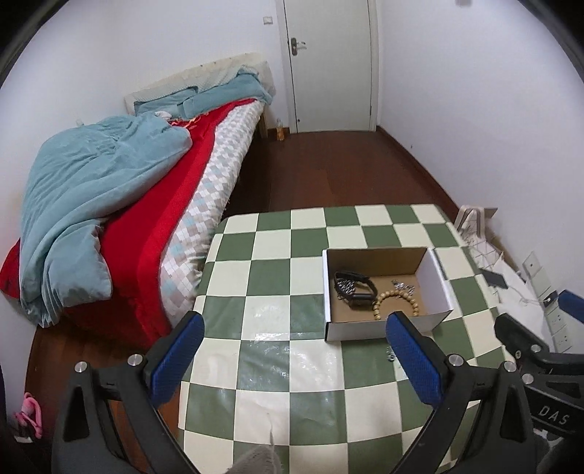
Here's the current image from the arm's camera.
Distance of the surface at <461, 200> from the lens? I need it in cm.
99.6
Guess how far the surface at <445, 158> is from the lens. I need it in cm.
107.0
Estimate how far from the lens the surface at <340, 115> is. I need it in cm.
195.7
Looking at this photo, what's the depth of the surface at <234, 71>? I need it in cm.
150.0
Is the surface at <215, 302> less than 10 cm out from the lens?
Nope
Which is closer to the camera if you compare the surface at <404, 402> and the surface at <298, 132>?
surface at <404, 402>
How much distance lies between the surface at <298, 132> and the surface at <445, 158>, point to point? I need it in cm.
149.4
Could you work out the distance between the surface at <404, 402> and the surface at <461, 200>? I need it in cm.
121.4
